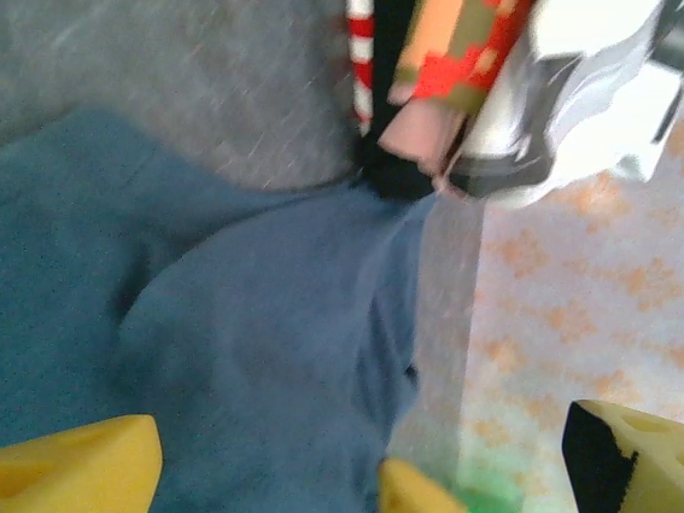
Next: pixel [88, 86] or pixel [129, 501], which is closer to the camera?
Pixel [129, 501]
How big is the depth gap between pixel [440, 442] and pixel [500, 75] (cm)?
40.0 cm
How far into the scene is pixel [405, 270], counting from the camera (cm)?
30.6 cm
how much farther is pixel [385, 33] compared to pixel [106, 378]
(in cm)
4.7 cm
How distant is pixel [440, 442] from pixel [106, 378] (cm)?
50.1 cm
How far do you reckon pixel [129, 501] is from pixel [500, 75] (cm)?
17.1 cm
